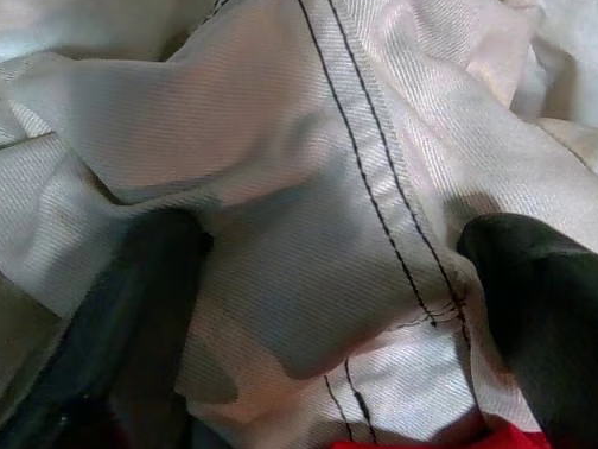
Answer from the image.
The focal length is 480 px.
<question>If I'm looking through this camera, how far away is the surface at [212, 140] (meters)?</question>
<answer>0.093 m.</answer>
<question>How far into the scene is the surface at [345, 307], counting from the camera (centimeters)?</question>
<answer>8.9 cm.</answer>
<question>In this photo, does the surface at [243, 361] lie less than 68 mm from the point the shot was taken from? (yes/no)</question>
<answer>No.</answer>
